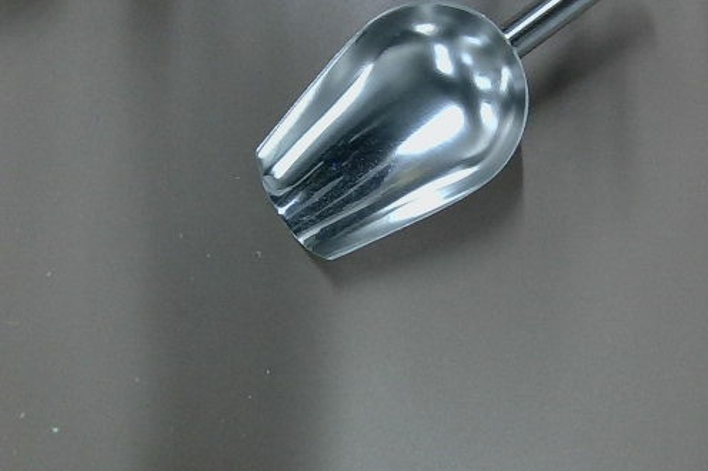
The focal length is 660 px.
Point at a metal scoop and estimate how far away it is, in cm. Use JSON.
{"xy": [413, 117], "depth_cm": 32.8}
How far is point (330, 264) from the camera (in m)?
0.35
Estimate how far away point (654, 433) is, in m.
0.34
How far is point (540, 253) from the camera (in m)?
0.35
